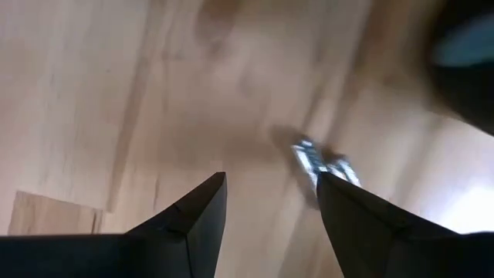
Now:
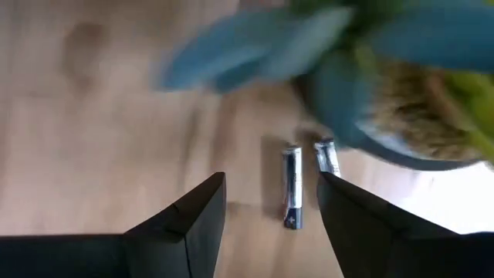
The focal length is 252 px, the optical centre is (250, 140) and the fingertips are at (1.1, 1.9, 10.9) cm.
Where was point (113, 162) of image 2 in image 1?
[238, 138]
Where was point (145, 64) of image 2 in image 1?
[275, 39]
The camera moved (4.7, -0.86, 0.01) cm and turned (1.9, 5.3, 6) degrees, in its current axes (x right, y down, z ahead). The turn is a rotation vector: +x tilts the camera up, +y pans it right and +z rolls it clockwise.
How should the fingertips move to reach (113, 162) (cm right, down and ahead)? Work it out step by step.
Same point in image 1: (238, 138)
Lens distortion: small
Corrected for the turn = (238, 138) rotated by (-1.9, -5.3, -6) degrees = (215, 149)
Shift in x = 215 - 113 = 102 px
Pixels from centre = 215 - 250 = -35 px
Depth = (focal length · move right - pixels from centre · move ahead) / shift = (252 · 4.7 - (-35) · 0.01) / 102 = (1184.4 - (-0.35)) / 102 = 1184.75 / 102 = 11.6 cm
Right of the camera = (x - centre x) · depth / focal length = (113 - 250) · 11.6 / 252 = -6.3 cm
Down from the camera = (y - centre y) · depth / focal length = (162 - 140) · 11.6 / 252 = 1.0 cm
Offset = (right, down, depth) - fingertips = (-6.3, 1.0, 11.6) - (1.1, 1.9, 10.9) = (-7.4, -0.9, 0.7) cm
Between the fingers? no
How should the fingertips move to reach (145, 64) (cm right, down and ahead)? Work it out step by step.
Same point in image 1: (275, 39)
Lens distortion: small
Corrected for the turn = (275, 39) rotated by (-1.9, -5.3, -6) degrees = (241, 48)
Shift in x = 241 - 145 = 96 px
Pixels from centre = 241 - 250 = -9 px
Depth = (focal length · move right - pixels from centre · move ahead) / shift = (252 · 4.7 - (-9) · 0.01) / 96 = (1184.4 - (-0.09)) / 96 = 1184.49 / 96 = 12.3 cm
Right of the camera = (x - centre x) · depth / focal length = (145 - 250) · 12.3 / 252 = -5.1 cm
Down from the camera = (y - centre y) · depth / focal length = (64 - 140) · 12.3 / 252 = -3.7 cm
Offset = (right, down, depth) - fingertips = (-5.1, -3.7, 12.3) - (1.1, 1.9, 10.9) = (-6.2, -5.6, 1.4) cm
Between the fingers? no
